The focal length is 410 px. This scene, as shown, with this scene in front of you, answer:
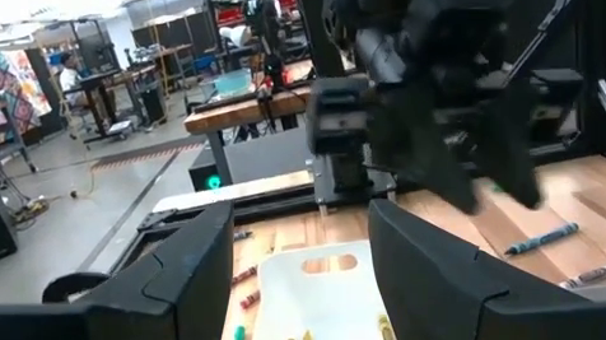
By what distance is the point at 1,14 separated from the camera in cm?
479.4

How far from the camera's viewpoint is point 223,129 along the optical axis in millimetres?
1741

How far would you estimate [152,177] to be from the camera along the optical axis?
12.828ft

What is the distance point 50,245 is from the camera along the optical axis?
298.2 centimetres

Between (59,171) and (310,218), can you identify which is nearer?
(310,218)

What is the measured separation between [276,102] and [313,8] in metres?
1.092

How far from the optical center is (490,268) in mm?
72

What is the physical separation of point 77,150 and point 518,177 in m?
6.190

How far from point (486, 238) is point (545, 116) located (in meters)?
0.253

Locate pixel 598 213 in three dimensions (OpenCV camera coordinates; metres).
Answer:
(0.347, 0.050, 0.516)

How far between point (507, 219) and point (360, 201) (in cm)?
20.3

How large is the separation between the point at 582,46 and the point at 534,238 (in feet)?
0.972

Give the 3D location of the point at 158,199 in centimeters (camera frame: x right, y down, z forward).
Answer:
(-119.8, 24.1, 333.4)

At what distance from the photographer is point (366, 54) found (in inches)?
13.26

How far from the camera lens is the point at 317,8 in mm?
579

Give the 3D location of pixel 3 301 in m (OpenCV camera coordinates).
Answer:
(-1.803, 0.791, 2.352)

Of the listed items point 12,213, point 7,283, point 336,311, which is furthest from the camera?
point 12,213

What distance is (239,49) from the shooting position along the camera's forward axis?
253.6cm

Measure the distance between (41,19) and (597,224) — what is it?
20.201 ft

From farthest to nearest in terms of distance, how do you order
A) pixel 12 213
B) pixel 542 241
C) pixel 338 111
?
pixel 12 213
pixel 542 241
pixel 338 111

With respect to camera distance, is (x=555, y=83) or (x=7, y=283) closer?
(x=555, y=83)

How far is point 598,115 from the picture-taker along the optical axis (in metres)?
0.622

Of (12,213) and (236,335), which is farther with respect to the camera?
(12,213)
